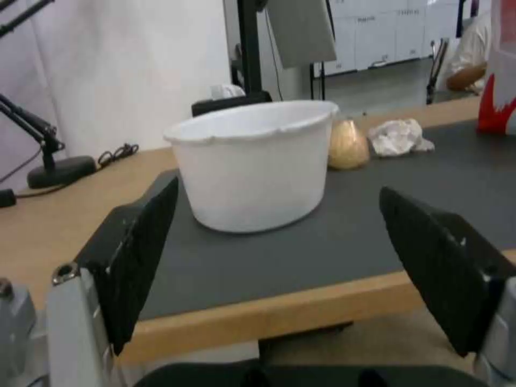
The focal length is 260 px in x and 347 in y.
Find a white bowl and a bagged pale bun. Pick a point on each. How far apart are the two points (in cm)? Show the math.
White bowl: pixel (253, 160), depth ≈ 26.2 cm
Bagged pale bun: pixel (348, 153), depth ≈ 42.0 cm
Offset in the image plane ≈ 15.2 cm
Depth offset = 42.0 − 26.2 = 15.8 cm
Total distance = √(offset in the image plane² + depth offset²) = √(15.2² + 15.8²) = 21.9 cm
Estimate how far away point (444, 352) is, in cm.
105.5
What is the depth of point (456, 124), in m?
0.60
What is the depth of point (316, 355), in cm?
112.1
